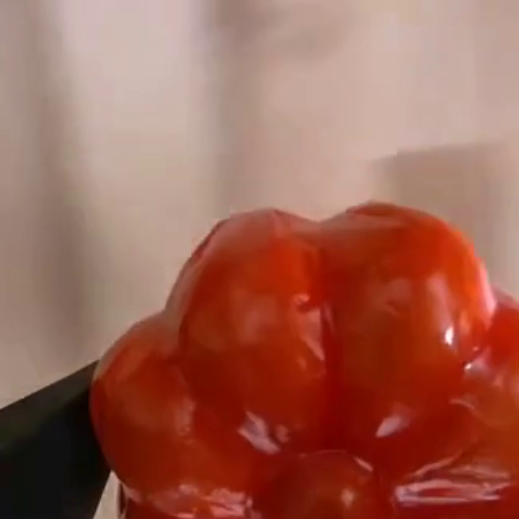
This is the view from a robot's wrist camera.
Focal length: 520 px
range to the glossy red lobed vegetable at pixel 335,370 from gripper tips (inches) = 1.7
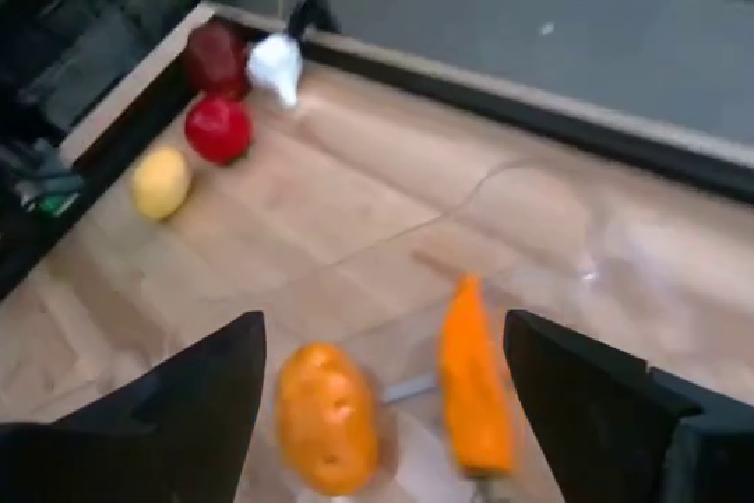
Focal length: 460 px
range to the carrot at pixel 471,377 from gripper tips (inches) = 7.0
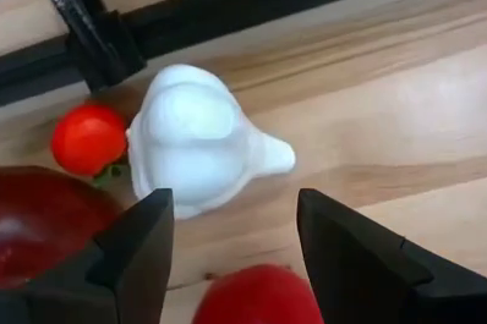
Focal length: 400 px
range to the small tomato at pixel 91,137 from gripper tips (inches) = 3.3
